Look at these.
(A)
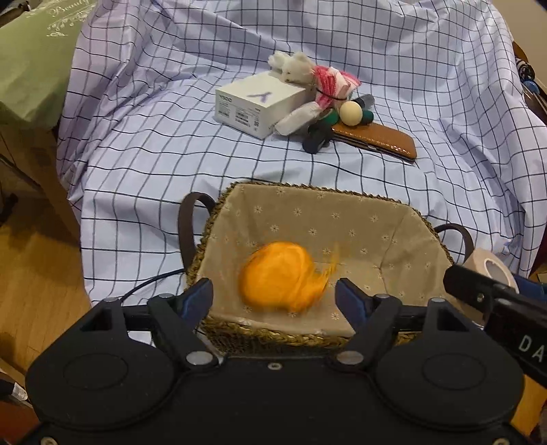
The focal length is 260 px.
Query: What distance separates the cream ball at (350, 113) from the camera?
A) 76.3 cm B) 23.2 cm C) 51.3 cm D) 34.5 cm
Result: D
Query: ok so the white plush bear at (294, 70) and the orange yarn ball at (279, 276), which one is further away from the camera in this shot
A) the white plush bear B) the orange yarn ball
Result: A
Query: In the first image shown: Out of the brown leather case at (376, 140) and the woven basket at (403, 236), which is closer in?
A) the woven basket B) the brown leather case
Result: A
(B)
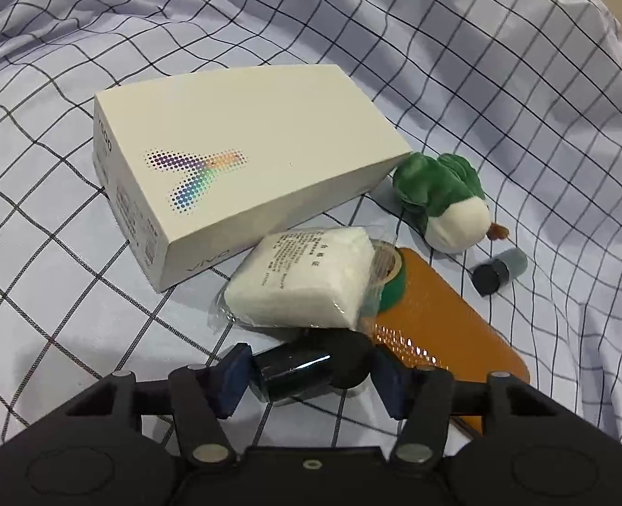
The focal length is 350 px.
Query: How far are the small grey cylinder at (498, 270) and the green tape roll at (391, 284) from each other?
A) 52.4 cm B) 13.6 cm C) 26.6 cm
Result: B
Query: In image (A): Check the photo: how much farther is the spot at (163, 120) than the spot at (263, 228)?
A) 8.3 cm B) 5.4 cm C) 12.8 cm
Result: B
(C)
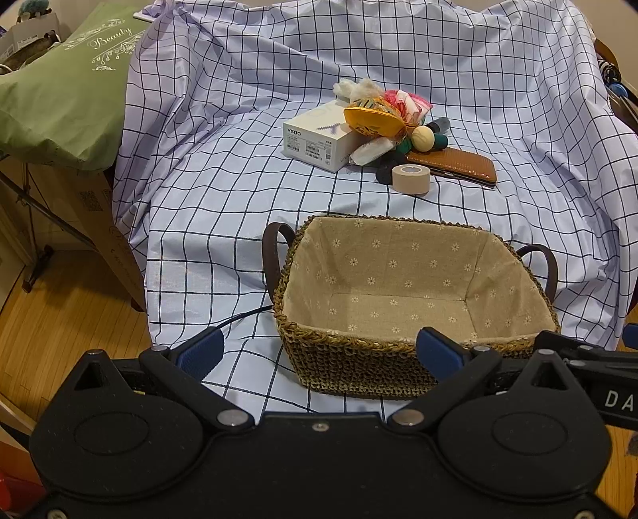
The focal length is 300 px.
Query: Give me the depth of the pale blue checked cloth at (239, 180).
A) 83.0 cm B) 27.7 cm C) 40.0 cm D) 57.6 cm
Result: C
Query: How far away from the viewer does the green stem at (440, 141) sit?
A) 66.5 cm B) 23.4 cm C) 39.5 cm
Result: C
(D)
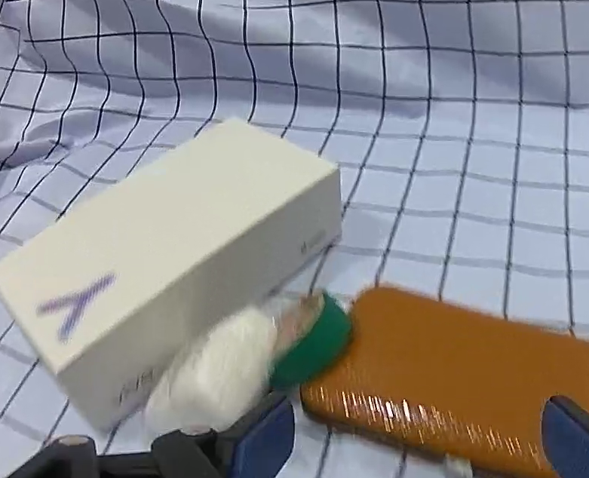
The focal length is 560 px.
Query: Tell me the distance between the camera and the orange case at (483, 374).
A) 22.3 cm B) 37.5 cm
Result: A
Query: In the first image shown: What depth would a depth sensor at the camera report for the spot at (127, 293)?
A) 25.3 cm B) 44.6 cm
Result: A
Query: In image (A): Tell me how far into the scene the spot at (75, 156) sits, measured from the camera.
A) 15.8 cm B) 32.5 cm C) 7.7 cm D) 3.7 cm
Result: B
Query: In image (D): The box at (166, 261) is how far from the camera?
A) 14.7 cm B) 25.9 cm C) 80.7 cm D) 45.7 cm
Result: B
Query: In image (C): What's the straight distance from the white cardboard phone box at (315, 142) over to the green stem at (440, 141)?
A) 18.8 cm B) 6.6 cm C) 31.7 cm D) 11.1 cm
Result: A
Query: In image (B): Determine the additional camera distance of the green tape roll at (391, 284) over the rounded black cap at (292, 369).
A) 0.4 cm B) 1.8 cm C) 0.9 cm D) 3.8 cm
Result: D
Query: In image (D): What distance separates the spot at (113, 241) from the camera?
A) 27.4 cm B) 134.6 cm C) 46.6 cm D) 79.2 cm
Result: A
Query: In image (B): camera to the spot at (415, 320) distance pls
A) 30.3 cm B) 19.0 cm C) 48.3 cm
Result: B
